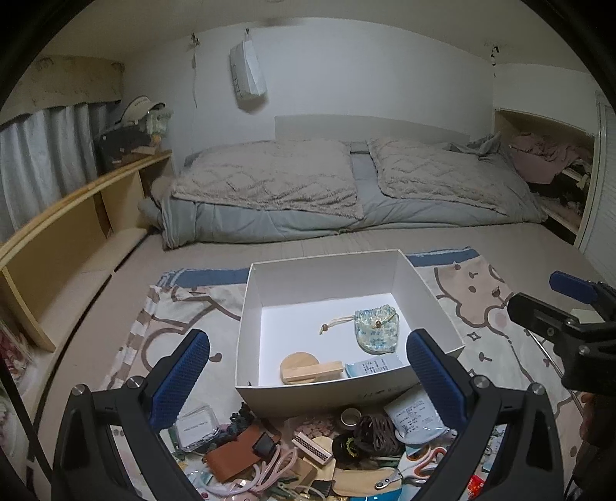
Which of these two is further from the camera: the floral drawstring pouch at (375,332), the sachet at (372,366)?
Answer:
floral drawstring pouch
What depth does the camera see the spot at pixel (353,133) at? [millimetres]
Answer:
1027
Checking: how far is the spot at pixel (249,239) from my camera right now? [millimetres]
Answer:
773
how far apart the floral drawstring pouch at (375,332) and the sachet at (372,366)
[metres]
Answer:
0.080
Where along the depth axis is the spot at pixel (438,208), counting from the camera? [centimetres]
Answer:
81.9
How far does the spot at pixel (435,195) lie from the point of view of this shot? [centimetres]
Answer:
82.5
